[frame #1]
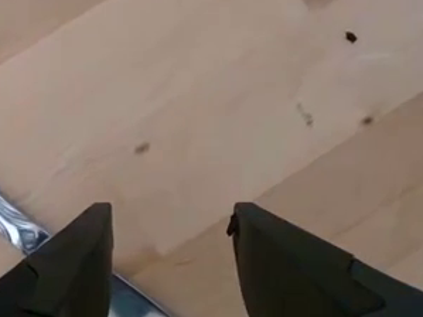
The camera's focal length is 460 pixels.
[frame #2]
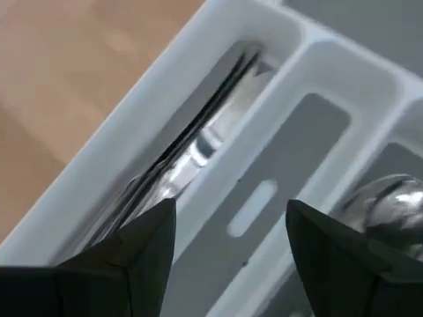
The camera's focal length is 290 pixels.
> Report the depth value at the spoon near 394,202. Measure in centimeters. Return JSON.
{"answer_cm": 14.1}
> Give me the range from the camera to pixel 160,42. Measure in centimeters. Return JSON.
{"answer_cm": 22.6}
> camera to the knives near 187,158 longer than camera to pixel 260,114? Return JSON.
{"answer": true}
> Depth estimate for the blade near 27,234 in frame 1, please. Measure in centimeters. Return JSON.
{"answer_cm": 15.9}
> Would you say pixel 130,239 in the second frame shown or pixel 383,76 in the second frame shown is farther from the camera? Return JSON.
{"answer": "pixel 383,76 in the second frame shown"}
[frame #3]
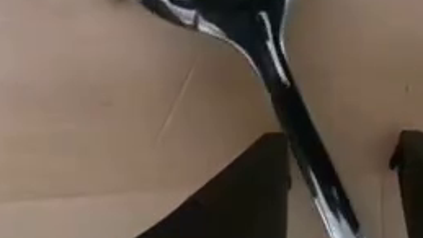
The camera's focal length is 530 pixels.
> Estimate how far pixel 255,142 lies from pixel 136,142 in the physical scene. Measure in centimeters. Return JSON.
{"answer_cm": 2.1}
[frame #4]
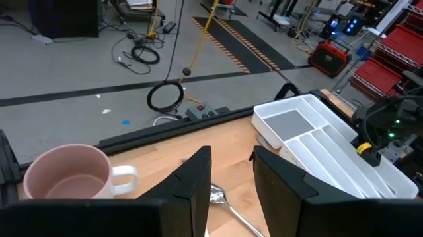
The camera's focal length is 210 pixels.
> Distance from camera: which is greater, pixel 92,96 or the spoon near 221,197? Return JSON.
{"answer": "pixel 92,96"}
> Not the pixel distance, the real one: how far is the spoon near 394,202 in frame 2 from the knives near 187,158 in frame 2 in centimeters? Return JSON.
{"answer_cm": 11.8}
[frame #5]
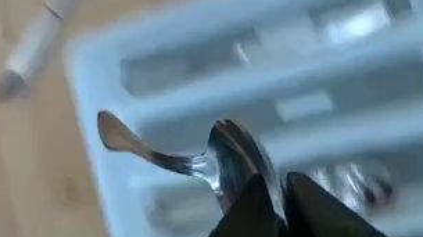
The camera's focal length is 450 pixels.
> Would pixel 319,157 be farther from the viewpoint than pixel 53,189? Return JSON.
{"answer": false}
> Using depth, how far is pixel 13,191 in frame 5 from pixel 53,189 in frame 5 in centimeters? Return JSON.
{"answer_cm": 4.8}
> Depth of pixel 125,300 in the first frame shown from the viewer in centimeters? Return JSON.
{"answer_cm": 16.4}
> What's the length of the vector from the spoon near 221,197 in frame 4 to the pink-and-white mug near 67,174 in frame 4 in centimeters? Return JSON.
{"answer_cm": 25.8}
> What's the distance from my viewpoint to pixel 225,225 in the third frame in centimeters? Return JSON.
{"answer_cm": 6.9}
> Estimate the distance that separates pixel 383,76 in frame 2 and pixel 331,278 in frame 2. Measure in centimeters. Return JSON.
{"answer_cm": 12.3}
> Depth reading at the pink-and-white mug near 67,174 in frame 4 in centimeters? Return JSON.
{"answer_cm": 31.9}
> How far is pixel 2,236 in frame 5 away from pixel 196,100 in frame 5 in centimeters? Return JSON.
{"answer_cm": 25.3}
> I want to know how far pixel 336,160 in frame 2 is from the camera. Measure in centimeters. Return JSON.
{"answer_cm": 17.9}
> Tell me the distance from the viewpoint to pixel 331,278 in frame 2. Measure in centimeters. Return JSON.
{"answer_cm": 7.5}
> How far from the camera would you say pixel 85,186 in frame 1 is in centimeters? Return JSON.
{"answer_cm": 16.5}
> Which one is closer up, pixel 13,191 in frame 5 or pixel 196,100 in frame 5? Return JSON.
{"answer": "pixel 196,100 in frame 5"}
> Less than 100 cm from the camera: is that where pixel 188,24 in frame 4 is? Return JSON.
{"answer": false}
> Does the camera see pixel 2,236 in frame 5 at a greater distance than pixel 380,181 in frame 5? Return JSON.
{"answer": true}
